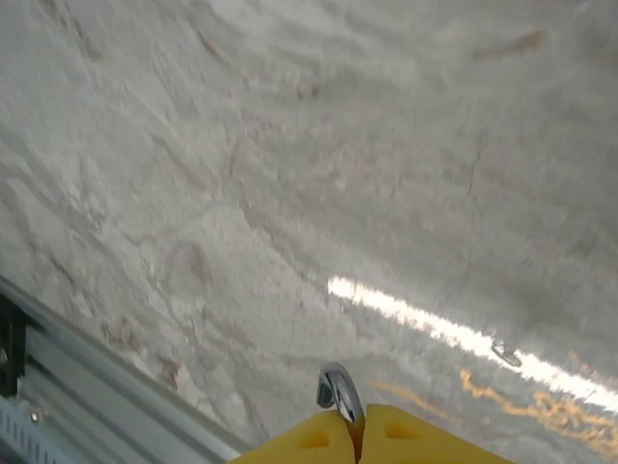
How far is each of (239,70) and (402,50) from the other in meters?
0.080

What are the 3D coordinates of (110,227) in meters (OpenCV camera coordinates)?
(-0.113, -0.002, 0.303)

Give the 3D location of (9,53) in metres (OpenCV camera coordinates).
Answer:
(-0.192, -0.115, 0.348)

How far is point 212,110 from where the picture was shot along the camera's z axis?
0.243 m

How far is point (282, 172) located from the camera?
222 millimetres

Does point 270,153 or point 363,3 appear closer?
point 363,3

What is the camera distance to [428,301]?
186 mm

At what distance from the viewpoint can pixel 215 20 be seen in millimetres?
236

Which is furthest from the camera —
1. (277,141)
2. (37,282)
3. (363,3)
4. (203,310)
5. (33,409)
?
(33,409)

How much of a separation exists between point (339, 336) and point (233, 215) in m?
0.075

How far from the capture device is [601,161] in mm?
147

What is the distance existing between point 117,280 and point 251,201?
0.116m

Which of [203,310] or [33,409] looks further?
[33,409]

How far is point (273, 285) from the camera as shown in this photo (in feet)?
0.760

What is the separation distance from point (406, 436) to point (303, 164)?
0.150 m

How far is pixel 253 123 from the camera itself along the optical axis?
229 millimetres

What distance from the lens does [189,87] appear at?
0.824ft
